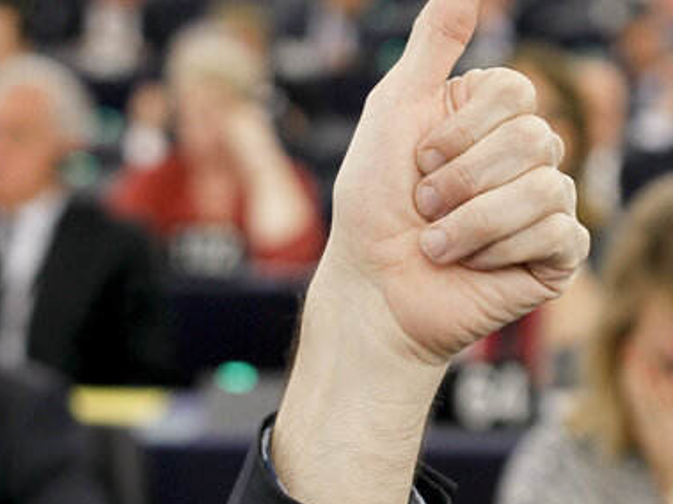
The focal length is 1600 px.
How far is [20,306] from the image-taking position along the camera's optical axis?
329 centimetres

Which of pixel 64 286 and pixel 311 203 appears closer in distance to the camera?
pixel 64 286

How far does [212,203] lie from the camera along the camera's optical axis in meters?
4.04

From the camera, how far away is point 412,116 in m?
0.81

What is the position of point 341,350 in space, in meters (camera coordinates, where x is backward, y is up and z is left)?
(-0.85, -0.05, 0.00)

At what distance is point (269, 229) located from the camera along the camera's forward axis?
12.7 ft

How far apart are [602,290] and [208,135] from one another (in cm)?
243

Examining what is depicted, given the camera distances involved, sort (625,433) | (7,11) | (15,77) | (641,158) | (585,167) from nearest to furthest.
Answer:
(625,433) → (585,167) → (15,77) → (641,158) → (7,11)

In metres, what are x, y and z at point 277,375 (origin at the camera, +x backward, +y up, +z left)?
(-3.01, -0.23, 0.11)

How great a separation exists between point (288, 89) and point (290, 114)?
134 millimetres

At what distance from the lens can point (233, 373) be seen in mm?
2895

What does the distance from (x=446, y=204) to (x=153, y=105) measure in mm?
4888

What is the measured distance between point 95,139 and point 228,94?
1.73 m

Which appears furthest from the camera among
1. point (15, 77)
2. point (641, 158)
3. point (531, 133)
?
point (641, 158)

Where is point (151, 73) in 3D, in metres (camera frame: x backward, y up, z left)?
(-6.27, 0.70, 0.72)

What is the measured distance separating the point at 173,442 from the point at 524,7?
5.71 meters

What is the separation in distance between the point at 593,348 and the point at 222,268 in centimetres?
202

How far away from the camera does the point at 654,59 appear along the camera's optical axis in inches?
250

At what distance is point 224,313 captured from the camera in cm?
319

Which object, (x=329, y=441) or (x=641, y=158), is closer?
(x=329, y=441)

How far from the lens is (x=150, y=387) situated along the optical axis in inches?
123

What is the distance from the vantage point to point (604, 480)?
1683mm

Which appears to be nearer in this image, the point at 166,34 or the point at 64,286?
the point at 64,286
